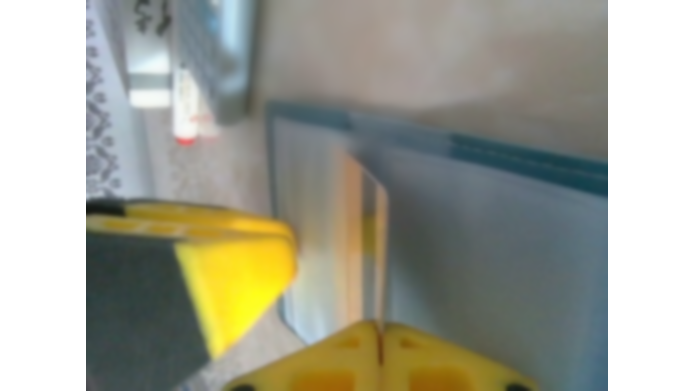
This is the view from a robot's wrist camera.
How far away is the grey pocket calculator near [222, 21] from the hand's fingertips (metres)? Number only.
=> 0.14
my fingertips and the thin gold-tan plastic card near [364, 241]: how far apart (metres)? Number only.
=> 0.04
